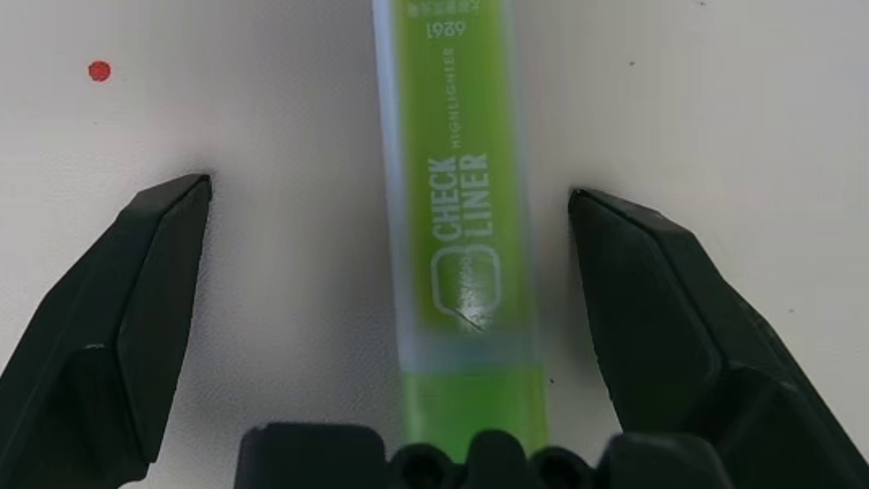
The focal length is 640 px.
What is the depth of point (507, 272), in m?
0.105
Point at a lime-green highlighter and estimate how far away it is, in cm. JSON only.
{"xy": [457, 178], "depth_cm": 10.6}
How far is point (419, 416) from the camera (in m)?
0.107
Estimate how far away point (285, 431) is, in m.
0.063
